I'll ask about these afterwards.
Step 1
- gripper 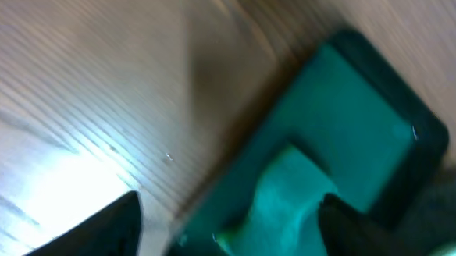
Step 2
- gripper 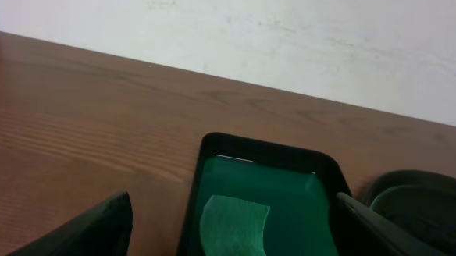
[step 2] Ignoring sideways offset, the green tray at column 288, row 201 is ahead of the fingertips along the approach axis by 17 cm.
